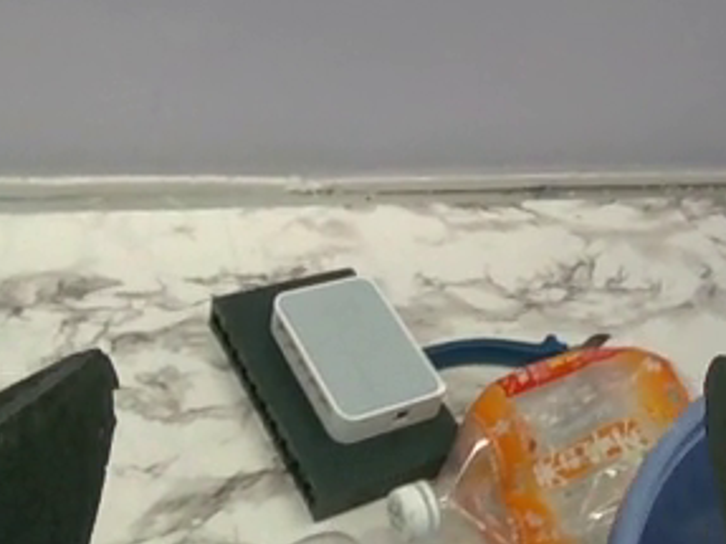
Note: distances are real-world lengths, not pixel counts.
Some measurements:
Query: From the spot at (74, 509), how far is the spot at (24, 514)?
Result: 17 mm
Query: If I'm looking through this camera, how far away is the spot at (355, 24)?
(A) 709 mm
(B) 1059 mm
Result: (A)
Query: For the log: distance between the spot at (274, 423) and the spot at (669, 517)?
(A) 470 mm
(B) 309 mm
(C) 204 mm
Result: (B)
Query: Estimate the distance between the camera and the spot at (436, 471).
(A) 583 mm
(B) 1204 mm
Result: (A)
Query: What's the z-distance of the spot at (274, 423) from the camera?
(A) 1276 mm
(B) 265 mm
(C) 582 mm
Result: (C)
Query: In this picture, how far from the camera is the spot at (669, 517)?
(A) 310 mm
(B) 546 mm
Result: (A)
Query: Is the spot at (24, 514) more in the foreground than the spot at (1, 11)?
(A) Yes
(B) No
Result: (A)
Query: depth from camera for the spot at (74, 509)
(A) 139 mm
(B) 217 mm
(C) 88 mm
(D) 341 mm
Result: (A)
